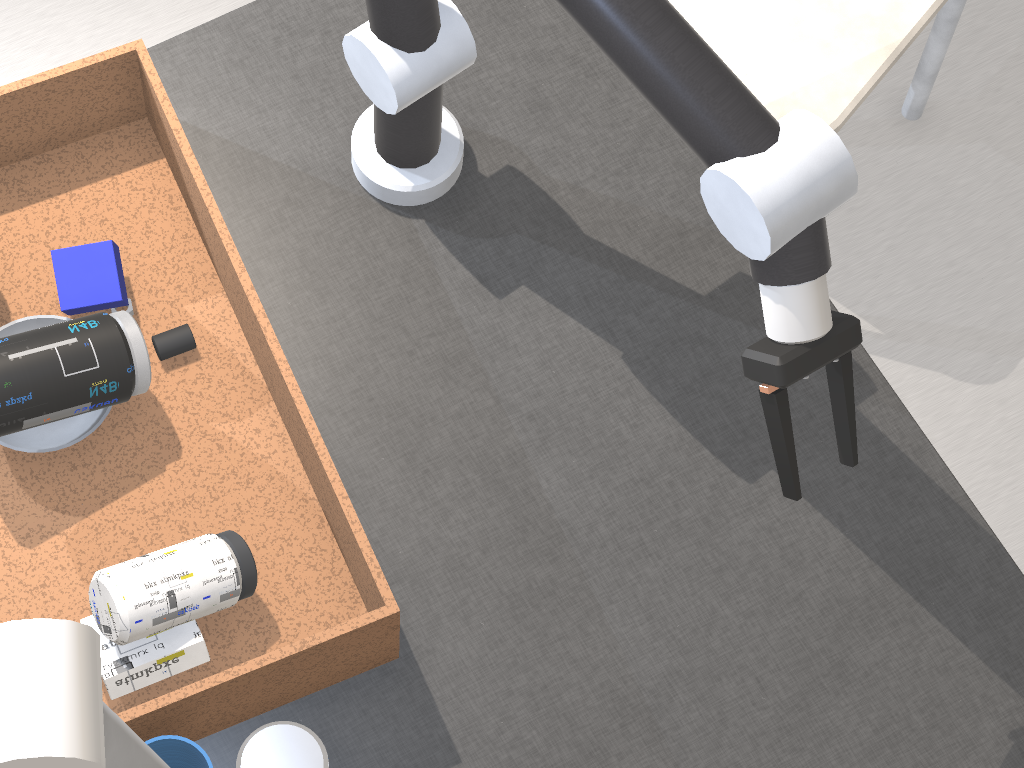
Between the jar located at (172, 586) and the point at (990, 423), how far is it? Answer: About 1.32 meters.
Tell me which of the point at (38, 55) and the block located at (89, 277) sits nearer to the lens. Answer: The block located at (89, 277).
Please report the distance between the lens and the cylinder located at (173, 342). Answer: About 2.15 meters.
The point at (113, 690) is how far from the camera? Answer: About 1.99 meters.
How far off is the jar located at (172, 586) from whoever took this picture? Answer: About 1.97 meters.
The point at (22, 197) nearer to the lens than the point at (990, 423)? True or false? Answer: True.
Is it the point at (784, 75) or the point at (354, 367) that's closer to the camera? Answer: The point at (354, 367).
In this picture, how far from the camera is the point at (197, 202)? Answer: About 2.15 meters.
